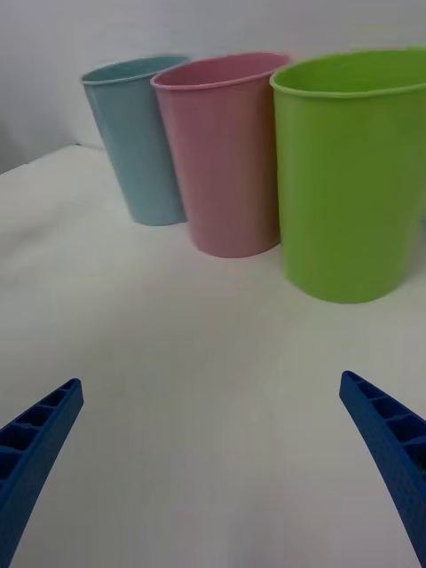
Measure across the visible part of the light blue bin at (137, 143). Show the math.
Physical size ≈ 25.6 cm
Edge pixels: (135, 59), (135, 221)
Apparent size = 221 - 59 = 162 px
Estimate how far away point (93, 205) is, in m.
0.68
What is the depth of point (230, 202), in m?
0.42
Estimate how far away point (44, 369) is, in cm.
38.4
